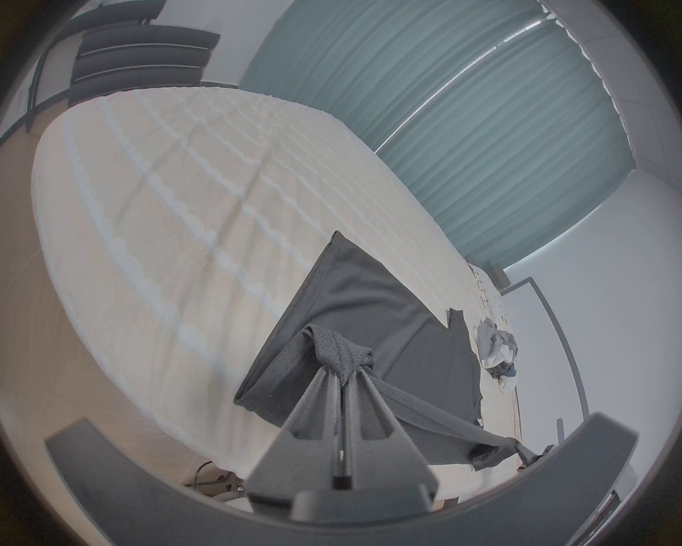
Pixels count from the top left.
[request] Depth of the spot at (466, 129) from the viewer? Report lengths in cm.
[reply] Approximately 104.0 cm.
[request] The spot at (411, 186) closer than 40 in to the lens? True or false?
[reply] False.
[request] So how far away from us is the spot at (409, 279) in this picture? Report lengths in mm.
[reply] Approximately 433 mm.
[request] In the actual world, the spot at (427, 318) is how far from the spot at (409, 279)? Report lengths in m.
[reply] Approximately 0.105 m.
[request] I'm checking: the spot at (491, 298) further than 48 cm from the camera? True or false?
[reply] True.
